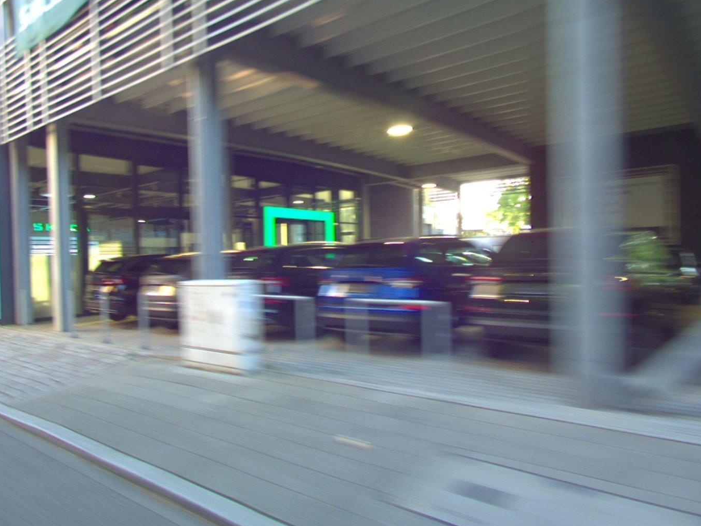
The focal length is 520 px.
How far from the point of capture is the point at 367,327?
23.6 feet

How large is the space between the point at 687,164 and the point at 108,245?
18.0 metres

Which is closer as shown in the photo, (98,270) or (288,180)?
(98,270)

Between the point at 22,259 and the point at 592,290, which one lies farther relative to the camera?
the point at 22,259

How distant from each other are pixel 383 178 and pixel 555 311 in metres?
18.6

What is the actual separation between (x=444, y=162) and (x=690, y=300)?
17.2 metres

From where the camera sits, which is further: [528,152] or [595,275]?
[528,152]

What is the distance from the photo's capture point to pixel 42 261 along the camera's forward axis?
12.8 m

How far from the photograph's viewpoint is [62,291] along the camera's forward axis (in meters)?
10.8

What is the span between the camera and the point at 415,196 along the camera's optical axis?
2926 centimetres

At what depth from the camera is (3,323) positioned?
12.0 m

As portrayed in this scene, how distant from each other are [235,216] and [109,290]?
25.4 feet

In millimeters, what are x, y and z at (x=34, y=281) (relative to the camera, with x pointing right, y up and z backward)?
(-8200, -479, -12658)

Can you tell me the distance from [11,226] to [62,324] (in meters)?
3.32

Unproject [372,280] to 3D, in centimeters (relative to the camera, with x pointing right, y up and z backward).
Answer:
(27, -23, -706)

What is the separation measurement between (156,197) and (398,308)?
85.9 ft

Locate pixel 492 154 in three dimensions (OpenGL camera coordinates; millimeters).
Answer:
(5457, 4085, -20944)

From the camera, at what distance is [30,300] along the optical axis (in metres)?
12.2

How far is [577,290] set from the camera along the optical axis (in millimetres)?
4726

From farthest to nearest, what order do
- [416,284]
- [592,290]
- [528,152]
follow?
[528,152] > [416,284] > [592,290]

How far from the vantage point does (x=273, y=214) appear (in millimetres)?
19055

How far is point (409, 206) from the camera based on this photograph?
28.8 metres

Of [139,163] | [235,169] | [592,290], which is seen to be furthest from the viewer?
[235,169]
